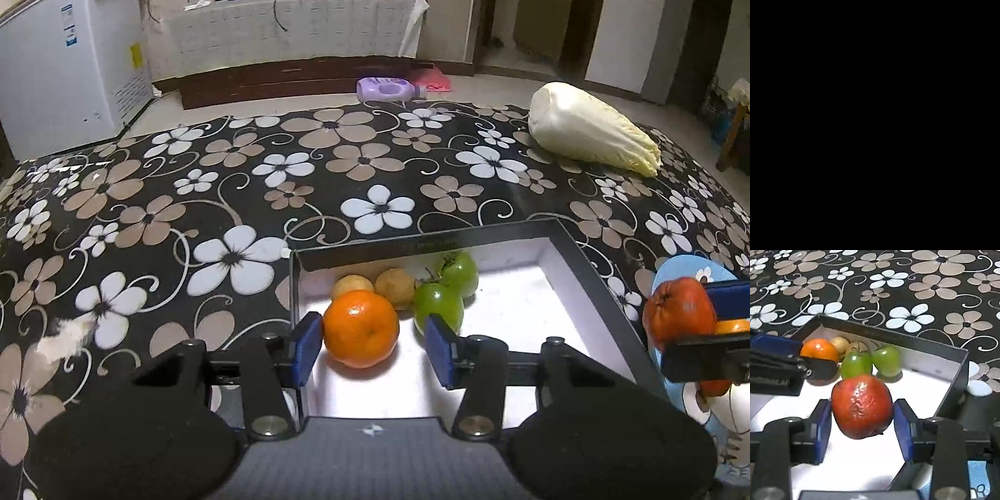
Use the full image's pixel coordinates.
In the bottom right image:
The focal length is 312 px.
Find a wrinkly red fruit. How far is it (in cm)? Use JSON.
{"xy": [862, 406], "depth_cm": 13.2}
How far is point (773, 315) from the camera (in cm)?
44.0
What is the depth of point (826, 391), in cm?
29.9
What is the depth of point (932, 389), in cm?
27.4
